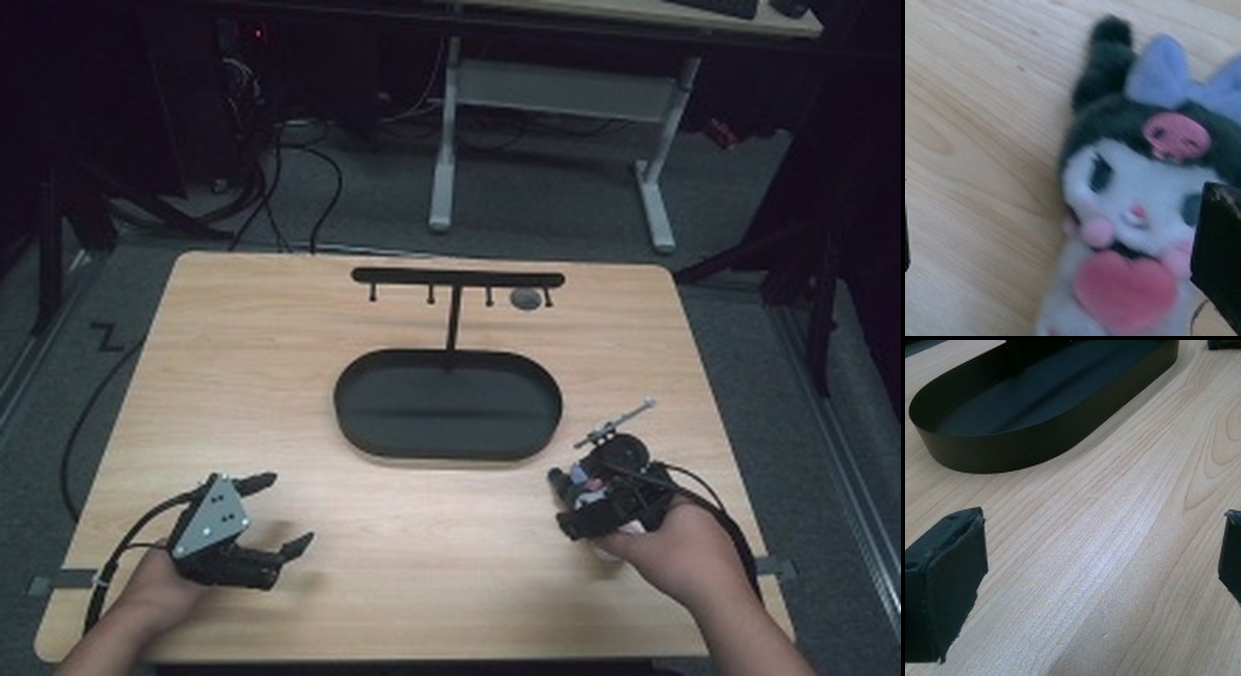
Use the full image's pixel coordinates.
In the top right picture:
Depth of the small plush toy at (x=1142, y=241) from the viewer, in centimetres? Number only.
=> 13.7
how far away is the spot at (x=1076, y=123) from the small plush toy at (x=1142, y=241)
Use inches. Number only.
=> 1.8
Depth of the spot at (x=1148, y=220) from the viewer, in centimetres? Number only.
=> 13.7
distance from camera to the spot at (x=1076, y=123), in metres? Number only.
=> 0.151
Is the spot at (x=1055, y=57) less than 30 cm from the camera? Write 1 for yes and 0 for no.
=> 1
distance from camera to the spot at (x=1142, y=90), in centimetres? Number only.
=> 14.9
